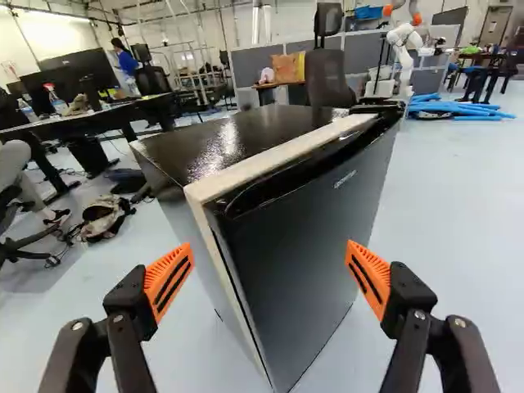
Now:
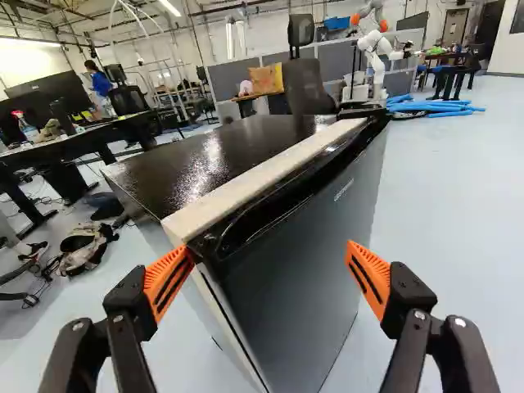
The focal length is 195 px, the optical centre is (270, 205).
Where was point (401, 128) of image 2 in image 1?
[424, 129]
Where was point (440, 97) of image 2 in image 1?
[470, 99]
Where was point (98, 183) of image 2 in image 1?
[119, 160]
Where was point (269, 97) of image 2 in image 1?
[290, 87]
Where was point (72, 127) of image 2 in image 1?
[98, 103]
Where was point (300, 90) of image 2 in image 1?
[322, 81]
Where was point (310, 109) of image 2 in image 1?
[329, 101]
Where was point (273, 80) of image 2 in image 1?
[294, 69]
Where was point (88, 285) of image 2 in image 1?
[106, 252]
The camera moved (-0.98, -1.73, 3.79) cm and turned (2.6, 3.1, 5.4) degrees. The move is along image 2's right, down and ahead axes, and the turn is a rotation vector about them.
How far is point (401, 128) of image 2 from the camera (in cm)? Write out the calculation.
Same point in image 1: (424, 129)
Lens distortion: small
With the camera's turn undone = (424, 129) rotated by (-2.6, -3.1, -5.4) degrees = (398, 129)
Shift in x = 398 - 401 = -3 px, too small to triangulate
Depth by eye ~ 276.9 cm
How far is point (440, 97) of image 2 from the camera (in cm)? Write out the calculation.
Same point in image 1: (470, 99)
Lens distortion: too large to triangulate
Depth by eye ~ 334.3 cm
